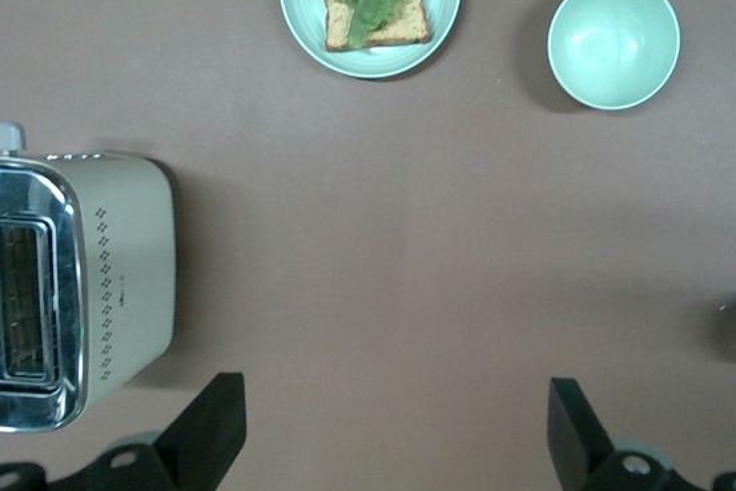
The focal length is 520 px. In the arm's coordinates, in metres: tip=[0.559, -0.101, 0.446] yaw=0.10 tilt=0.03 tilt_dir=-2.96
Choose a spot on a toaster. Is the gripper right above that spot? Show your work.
Toaster: pixel (87, 218)
Spot straight below the gripper: (432, 228)
Offset right in the picture ≈ -0.303 m
Offset up in the picture ≈ 0.034 m
Picture right, in the arm's axes = (cos(yaw), sin(yaw)) = (cos(0.10), sin(0.10)) = (0.995, 0.100)
Picture up, in the arm's axes = (-sin(yaw), cos(yaw)) = (-0.100, 0.995)
Move = offset right * picture right + offset up * picture up = -0.303 * (0.995, 0.100) + 0.034 * (-0.100, 0.995) = (-0.305, 0.004) m
Goal = tip + move = (0.559, -0.101) + (-0.305, 0.004) = (0.254, -0.097) m
Length of the move = sqrt((-0.305)^2 + 0.004^2) = 0.305 m
Lined up (within 0.02 m)? 0.305 >= 0.02, so no
